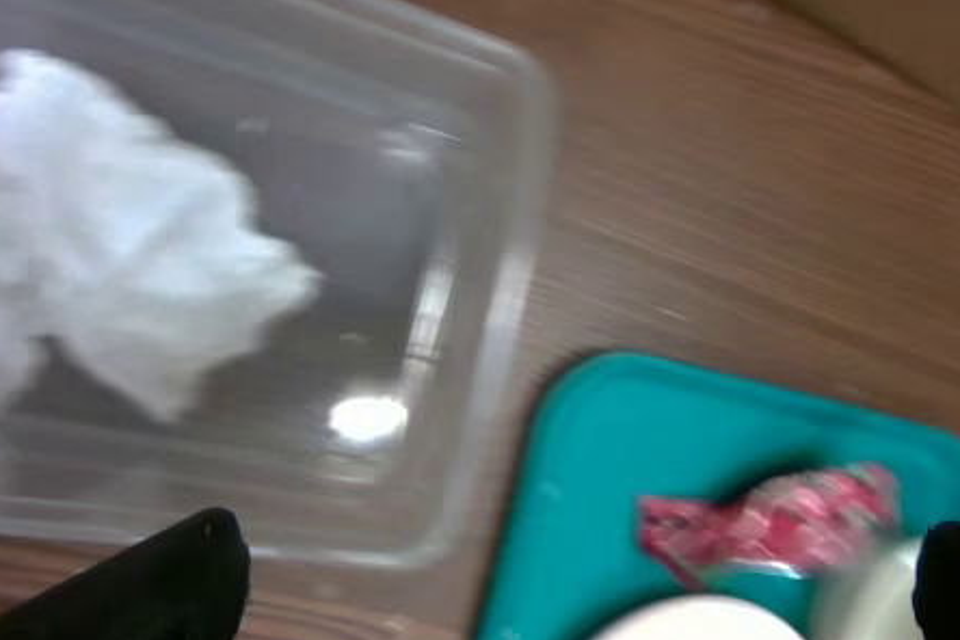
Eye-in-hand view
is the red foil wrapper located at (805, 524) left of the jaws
no

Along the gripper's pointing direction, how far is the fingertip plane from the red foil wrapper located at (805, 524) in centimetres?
21.2 centimeters

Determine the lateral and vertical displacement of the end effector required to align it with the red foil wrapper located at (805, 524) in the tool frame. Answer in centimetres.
11.8 centimeters to the right / 20.1 centimeters down

